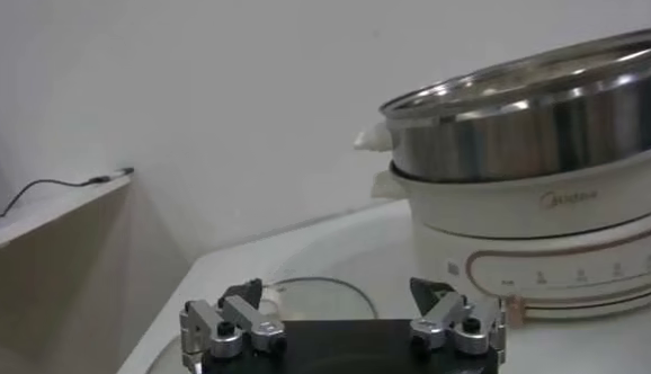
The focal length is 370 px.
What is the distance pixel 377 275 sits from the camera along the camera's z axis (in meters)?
0.510

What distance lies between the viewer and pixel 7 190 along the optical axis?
0.782 metres

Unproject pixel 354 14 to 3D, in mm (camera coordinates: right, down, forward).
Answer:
(52, -314, 683)

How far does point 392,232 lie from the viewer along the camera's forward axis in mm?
627

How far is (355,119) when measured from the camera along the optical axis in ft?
2.400

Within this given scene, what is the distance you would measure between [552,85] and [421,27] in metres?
0.470

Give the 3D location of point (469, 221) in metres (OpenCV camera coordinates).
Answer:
(0.133, 0.032, 0.343)

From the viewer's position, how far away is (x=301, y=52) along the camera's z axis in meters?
0.700

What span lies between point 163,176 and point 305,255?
35.9 cm

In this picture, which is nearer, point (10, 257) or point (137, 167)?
point (137, 167)

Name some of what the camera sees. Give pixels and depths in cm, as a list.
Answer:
- cover [303, 297]: 50.3 cm

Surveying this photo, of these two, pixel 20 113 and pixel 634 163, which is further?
pixel 20 113

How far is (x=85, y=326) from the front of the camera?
859 mm

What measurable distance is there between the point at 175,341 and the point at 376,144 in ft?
1.218

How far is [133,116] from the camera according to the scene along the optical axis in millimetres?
735

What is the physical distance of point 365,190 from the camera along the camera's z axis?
769mm

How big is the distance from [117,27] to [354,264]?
61.7 centimetres
